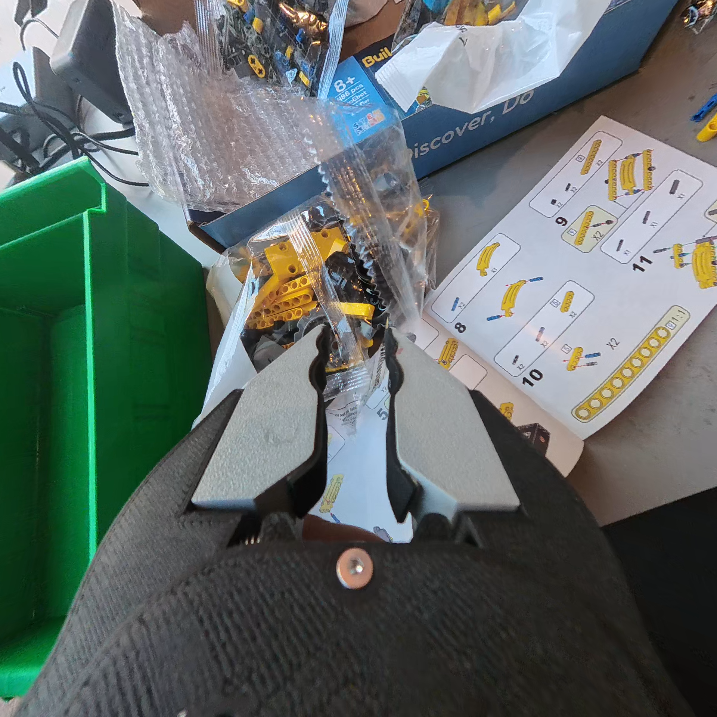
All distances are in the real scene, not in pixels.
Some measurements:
<question>For the log: distance between the point at (289, 519) and the point at (505, 469)?</question>
<answer>5.0 cm</answer>
<question>For the log: distance between the point at (81, 27) and the point at (628, 303)?</question>
<answer>47.5 cm</answer>
<question>For the log: distance between the point at (162, 72) and the point at (146, 83)?</question>
<answer>2.0 cm</answer>
<question>Which is the closer of the two, the point at (628, 303) or the point at (505, 469)?</question>
<answer>The point at (505, 469)</answer>
<question>Find the depth of the point at (177, 310).</question>
<answer>21.9 cm</answer>
<question>Camera-to-point at (162, 72) range?</question>
<answer>21.9 cm</answer>
